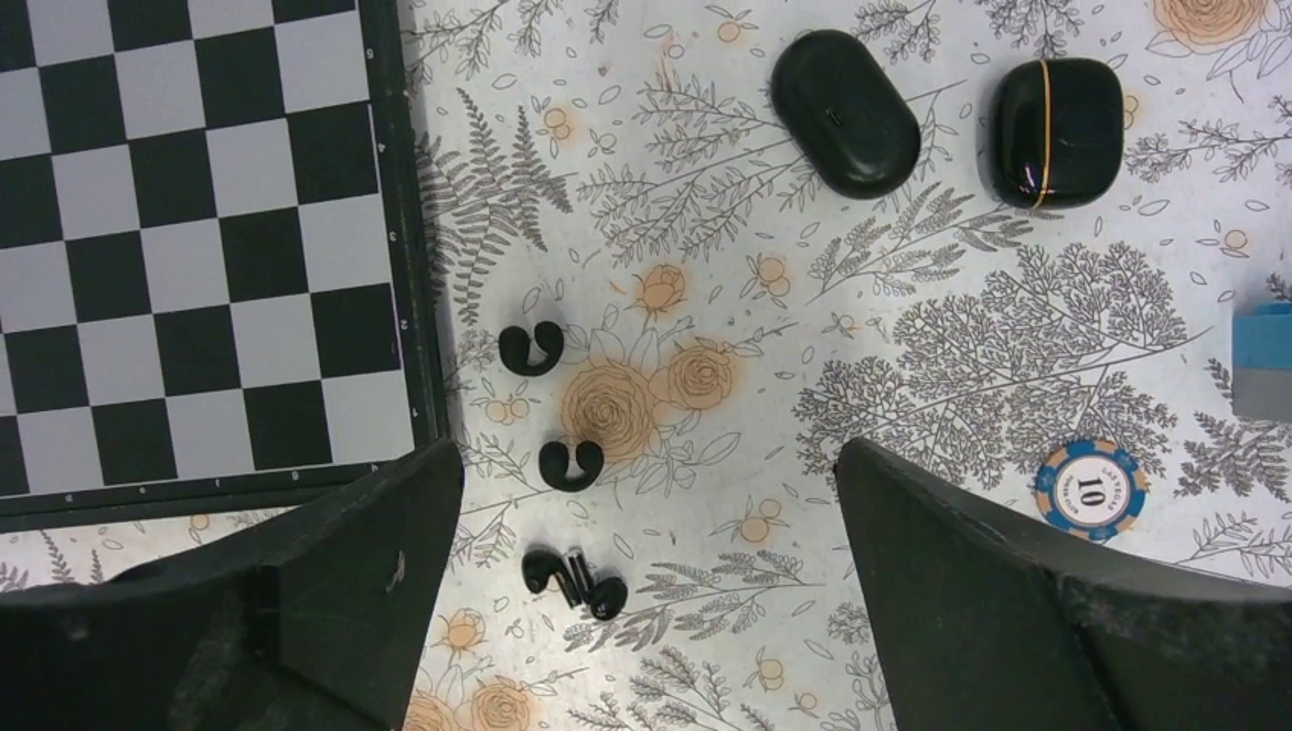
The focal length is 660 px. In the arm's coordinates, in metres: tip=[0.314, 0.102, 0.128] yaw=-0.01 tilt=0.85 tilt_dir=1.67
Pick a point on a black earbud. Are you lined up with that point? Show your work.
Black earbud: at (514, 341)
Spot straight below the gripper: (688, 407)
Offset right in the image ~ -0.070 m
Offset up in the image ~ 0.027 m
Image right, in the arm's axes = (cos(yaw), sin(yaw)) = (cos(-0.01), sin(-0.01)) = (1.000, -0.010)
Image up, in the arm's axes = (-sin(yaw), cos(yaw)) = (0.010, 1.000)
Move = offset right * image right + offset up * image up = -0.070 * (1.000, -0.010) + 0.027 * (0.010, 1.000) = (-0.070, 0.028) m
Target = tip + move = (0.314, 0.102) + (-0.070, 0.028) = (0.244, 0.130) m
Distance to move = sqrt((-0.070)**2 + 0.028**2) = 0.075 m
Lined up (within 0.02 m)? 0.075 >= 0.02, so no
